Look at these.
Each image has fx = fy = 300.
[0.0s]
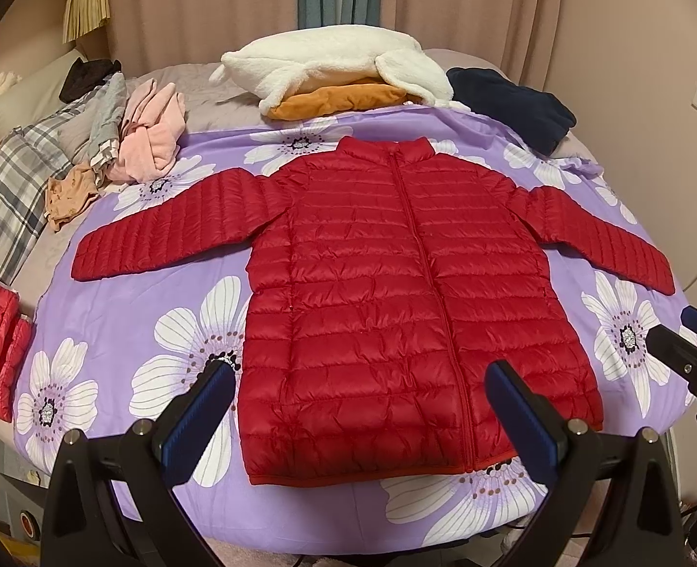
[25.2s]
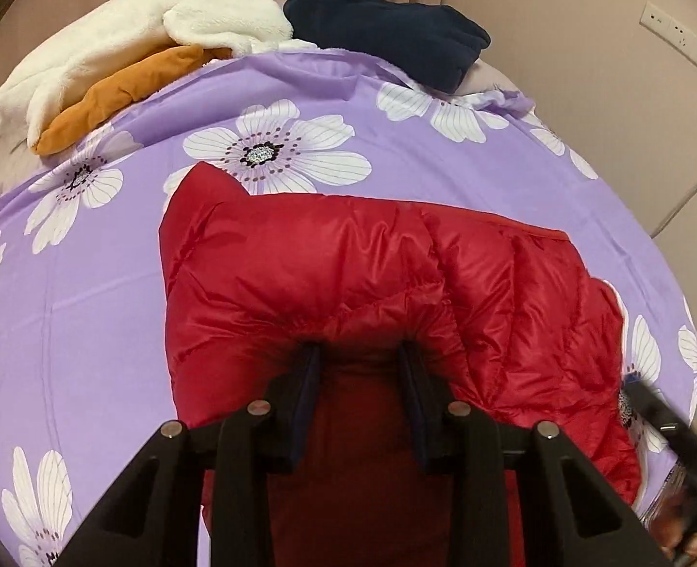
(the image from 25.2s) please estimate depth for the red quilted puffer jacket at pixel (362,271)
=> 12.8 centimetres
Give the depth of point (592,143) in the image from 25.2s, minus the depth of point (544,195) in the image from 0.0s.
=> 14.8 centimetres
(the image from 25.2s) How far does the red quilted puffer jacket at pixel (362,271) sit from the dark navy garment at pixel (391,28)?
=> 39.6 centimetres
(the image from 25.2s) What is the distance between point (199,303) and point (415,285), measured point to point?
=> 9.9 centimetres
